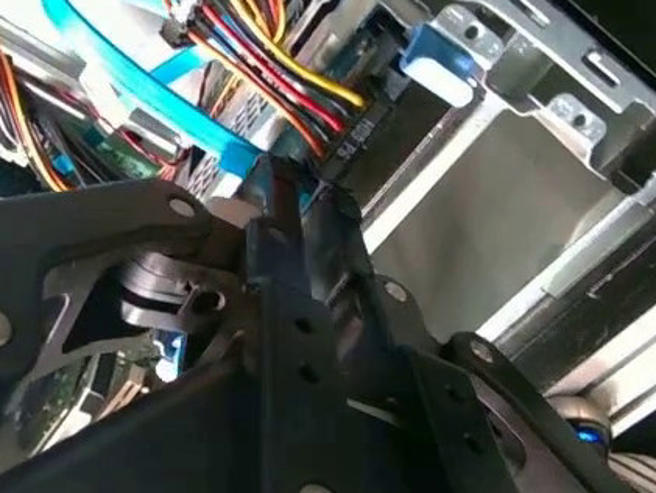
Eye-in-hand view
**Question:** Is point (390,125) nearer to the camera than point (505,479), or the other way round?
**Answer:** Going with point (505,479).

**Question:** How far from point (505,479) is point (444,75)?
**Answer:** Around 87 millimeters.

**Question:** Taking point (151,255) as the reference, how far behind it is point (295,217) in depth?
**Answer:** 26 millimeters, approximately.

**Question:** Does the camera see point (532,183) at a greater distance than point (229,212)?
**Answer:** yes

